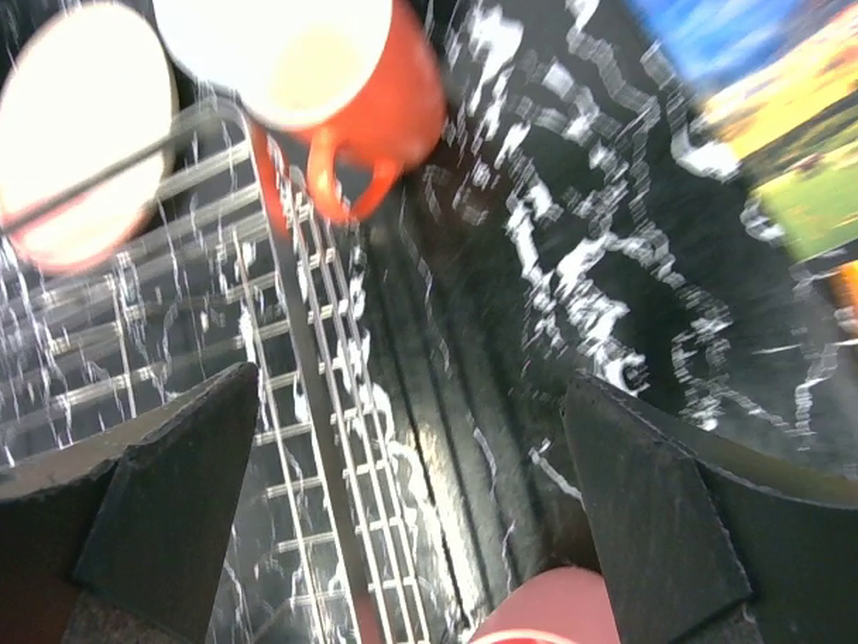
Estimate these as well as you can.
<question>Say whether the arm needs to shift left or right to align with the orange mug located at <336, 65>.</question>
<answer>left</answer>
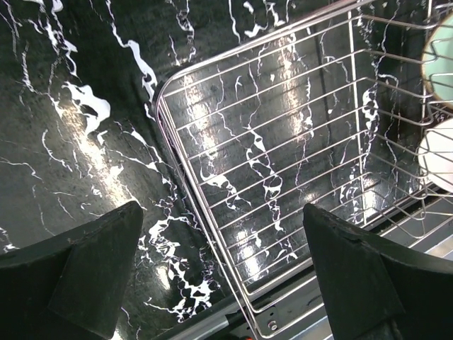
<question>Say whether the arm needs to shift left or right to align with the rack located at <283, 177>.</question>
<answer>right</answer>
